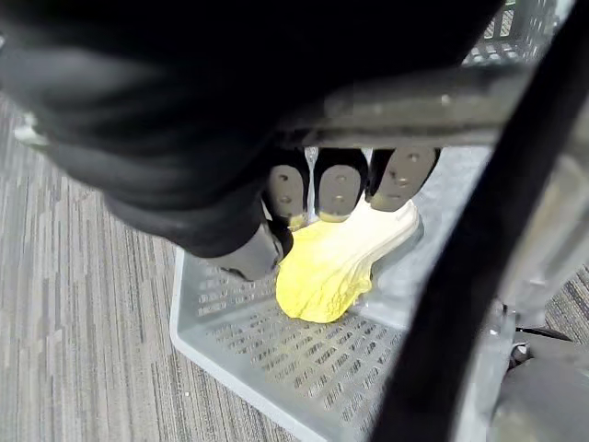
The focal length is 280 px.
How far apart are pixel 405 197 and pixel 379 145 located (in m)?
0.04

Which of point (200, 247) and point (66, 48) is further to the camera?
point (200, 247)

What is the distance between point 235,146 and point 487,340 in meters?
0.19

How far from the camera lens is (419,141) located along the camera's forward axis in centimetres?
6.4

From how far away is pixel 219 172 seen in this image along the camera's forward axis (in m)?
0.06

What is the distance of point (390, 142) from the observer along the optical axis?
66 mm

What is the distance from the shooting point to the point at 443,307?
0.07m

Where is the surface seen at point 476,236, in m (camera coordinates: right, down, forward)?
(0.043, 0.001, 0.063)

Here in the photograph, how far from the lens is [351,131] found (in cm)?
6.6

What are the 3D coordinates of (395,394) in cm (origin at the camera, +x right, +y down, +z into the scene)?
(2.9, 4.4, 7.5)

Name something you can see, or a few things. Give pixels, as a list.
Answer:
- yellow vegetable [328,271]
- grey basket [230,322]

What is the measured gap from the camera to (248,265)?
0.330 feet

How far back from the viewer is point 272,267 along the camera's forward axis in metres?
0.11

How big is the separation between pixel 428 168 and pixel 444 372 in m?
0.06

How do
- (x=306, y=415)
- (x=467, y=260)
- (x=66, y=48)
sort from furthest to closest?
(x=306, y=415) → (x=467, y=260) → (x=66, y=48)

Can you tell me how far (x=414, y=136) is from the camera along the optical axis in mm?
63

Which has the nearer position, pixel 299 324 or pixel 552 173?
pixel 552 173

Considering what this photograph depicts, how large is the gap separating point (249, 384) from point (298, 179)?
18.0 cm
